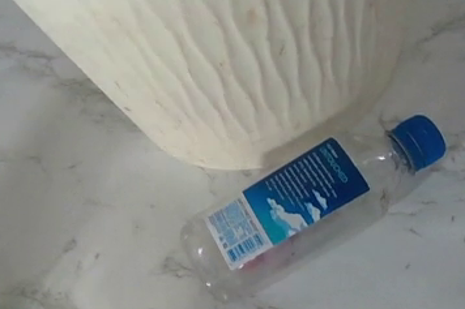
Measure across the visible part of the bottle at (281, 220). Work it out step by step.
Physical size: about 16.2 cm
Edges: (196, 270), (437, 130)
Size in pixels = sqrt((437 - 196)^2 + (270 - 130)^2) = 279 px
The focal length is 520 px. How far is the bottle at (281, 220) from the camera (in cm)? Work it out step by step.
Distance = focal length * physical size / size in pixels = 520 * 16.2 / 279 = 30.2 cm
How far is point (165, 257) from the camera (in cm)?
36.9
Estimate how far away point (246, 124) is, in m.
0.308
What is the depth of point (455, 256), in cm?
30.3
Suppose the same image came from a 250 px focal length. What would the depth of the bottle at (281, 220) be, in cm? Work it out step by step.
Distance = focal length * physical size / size in pixels = 250 * 16.2 / 279 = 14.5 cm
